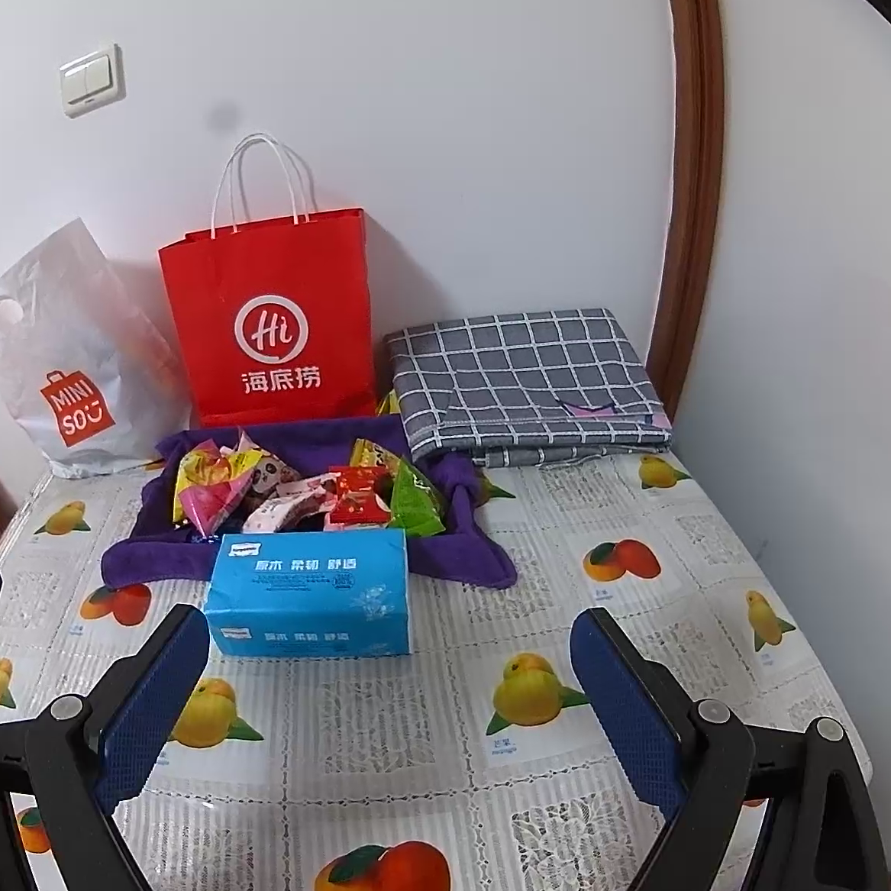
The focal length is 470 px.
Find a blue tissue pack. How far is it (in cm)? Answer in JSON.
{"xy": [285, 592], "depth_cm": 33.0}
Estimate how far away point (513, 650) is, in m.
0.346
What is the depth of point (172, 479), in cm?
49.9
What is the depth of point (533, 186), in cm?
51.4
